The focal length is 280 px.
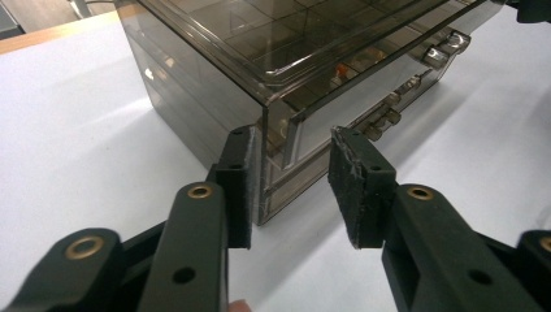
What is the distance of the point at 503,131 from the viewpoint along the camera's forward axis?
24.4 centimetres

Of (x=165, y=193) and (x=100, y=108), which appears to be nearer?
(x=165, y=193)

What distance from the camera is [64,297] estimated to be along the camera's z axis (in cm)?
4.7

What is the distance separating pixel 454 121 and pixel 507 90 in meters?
0.088

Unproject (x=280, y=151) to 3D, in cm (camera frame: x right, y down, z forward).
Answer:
(0.2, -0.2, 10.8)

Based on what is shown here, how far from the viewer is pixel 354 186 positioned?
8.3 centimetres

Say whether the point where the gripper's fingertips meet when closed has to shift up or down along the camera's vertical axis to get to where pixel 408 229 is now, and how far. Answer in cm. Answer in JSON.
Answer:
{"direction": "down", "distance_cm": 2.1}

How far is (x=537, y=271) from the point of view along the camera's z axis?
0.056 m

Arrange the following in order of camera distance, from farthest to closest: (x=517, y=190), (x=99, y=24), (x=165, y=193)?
(x=99, y=24)
(x=517, y=190)
(x=165, y=193)

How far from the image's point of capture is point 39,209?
171 mm

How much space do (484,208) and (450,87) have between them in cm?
13.0

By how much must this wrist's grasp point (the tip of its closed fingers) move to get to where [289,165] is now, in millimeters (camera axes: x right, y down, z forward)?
(1, 9, 5)

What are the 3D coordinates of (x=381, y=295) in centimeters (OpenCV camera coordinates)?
(6.0, 7.9, 15.8)

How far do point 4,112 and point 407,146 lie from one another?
0.313 m

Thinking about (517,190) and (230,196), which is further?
(517,190)

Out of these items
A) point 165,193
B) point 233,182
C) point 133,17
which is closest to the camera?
point 233,182

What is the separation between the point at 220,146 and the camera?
0.480 feet

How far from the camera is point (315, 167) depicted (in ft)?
0.578

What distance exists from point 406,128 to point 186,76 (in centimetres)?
18.4

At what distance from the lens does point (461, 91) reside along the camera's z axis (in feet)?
0.888

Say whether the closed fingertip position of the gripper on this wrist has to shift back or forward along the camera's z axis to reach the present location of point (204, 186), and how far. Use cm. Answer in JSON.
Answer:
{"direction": "back", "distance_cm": 3.1}

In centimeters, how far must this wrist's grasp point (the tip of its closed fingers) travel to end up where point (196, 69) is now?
5.2

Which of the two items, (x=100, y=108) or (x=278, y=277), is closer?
(x=278, y=277)

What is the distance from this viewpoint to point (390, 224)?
3.03 inches

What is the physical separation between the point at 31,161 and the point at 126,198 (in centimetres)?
7.4

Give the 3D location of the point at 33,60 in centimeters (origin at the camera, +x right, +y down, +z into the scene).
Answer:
(-21.7, -8.6, 25.1)
